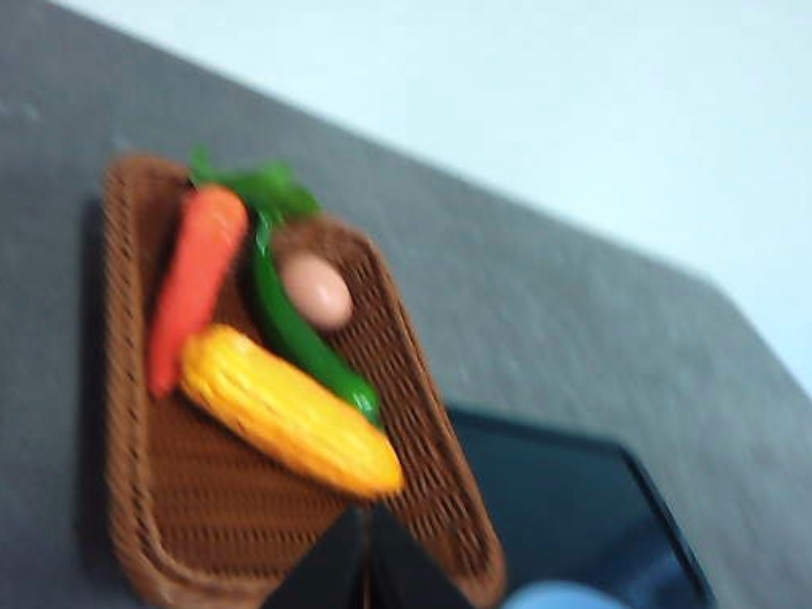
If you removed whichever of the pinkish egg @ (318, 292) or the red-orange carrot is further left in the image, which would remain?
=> the pinkish egg
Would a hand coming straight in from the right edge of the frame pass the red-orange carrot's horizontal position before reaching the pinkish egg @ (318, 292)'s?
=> no
